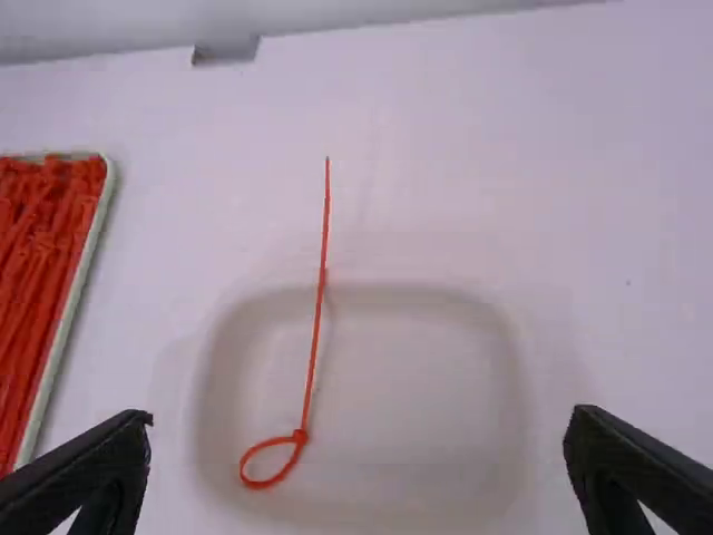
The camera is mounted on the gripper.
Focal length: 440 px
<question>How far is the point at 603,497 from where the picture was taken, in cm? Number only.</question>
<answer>8.2</answer>
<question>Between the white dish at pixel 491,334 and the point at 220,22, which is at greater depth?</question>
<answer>point at 220,22</answer>
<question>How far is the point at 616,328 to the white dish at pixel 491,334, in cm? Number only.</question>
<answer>8.0</answer>
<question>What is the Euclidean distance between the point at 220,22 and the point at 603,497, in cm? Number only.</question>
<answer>48.4</answer>
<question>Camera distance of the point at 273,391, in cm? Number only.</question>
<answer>28.1</answer>
